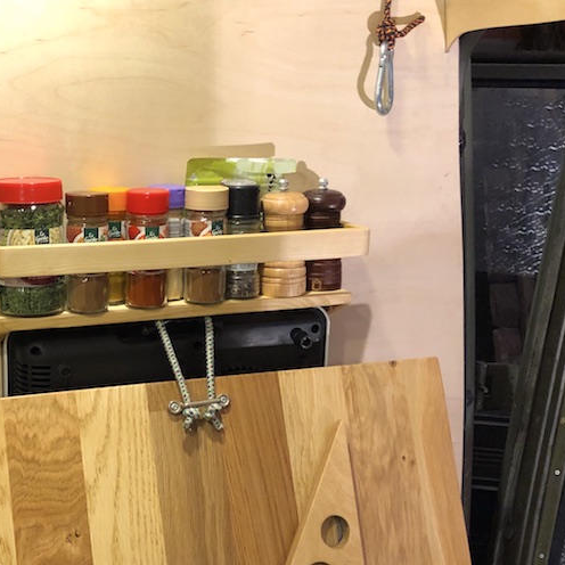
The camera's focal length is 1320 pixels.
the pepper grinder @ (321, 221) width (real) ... 1.4 in
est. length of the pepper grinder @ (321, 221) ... 4.2 in
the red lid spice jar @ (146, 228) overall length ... 4.3 in
